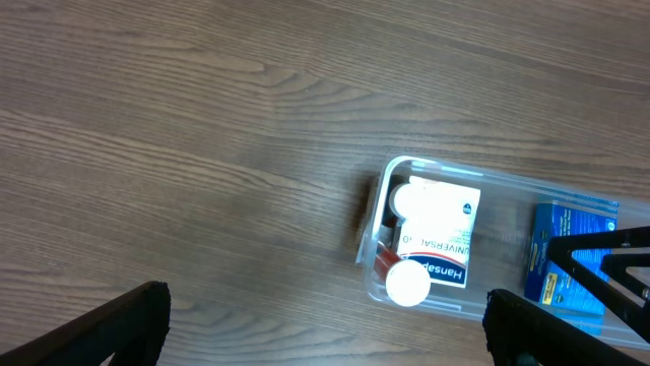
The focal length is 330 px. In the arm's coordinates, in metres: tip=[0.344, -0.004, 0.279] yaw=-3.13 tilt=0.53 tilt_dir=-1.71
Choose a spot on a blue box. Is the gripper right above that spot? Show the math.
Blue box: pixel (554, 289)
Spot straight below the gripper: (302, 228)
Error right in the picture ≈ 0.275 m
Error up in the picture ≈ -0.062 m
Picture right, in the arm's axes = (cos(yaw), sin(yaw)) = (cos(-3.13), sin(-3.13)) = (-1.000, -0.012)
Picture up, in the arm's axes = (-sin(yaw), cos(yaw)) = (0.012, -1.000)
Move = error right × picture right + error up × picture up = 0.275 × (-1.000, -0.012) + (-0.062) × (0.012, -1.000) = (-0.276, 0.059) m
Goal = tip + move = (0.344, -0.004) + (-0.276, 0.059) = (0.068, 0.055) m
Distance to move = √((-0.276)² + 0.059²) = 0.282 m
Lined up (within 0.02 m)? 0.282 ≥ 0.02, so no
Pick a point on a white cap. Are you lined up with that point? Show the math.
White cap: pixel (407, 276)
Spot straight below the gripper: (302, 228)
Error right in the picture ≈ 0.075 m
Error up in the picture ≈ -0.024 m
Picture right, in the arm's axes = (cos(yaw), sin(yaw)) = (cos(-3.13), sin(-3.13)) = (-1.000, -0.012)
Picture up, in the arm's axes = (-sin(yaw), cos(yaw)) = (0.012, -1.000)
Move = error right × picture right + error up × picture up = 0.075 × (-1.000, -0.012) + (-0.024) × (0.012, -1.000) = (-0.075, 0.023) m
Goal = tip + move = (0.344, -0.004) + (-0.075, 0.023) = (0.269, 0.019) m
Distance to move = √((-0.075)² + 0.023²) = 0.078 m
Lined up (within 0.02 m)? 0.078 ≥ 0.02, so no
